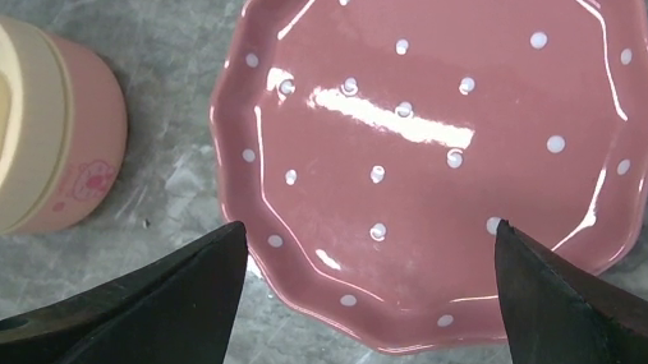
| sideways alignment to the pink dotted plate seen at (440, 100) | 2.8 centimetres right. |
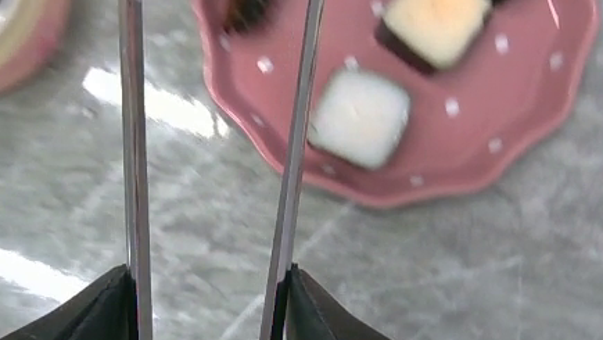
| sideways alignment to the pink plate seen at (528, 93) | 15.8 centimetres right. |
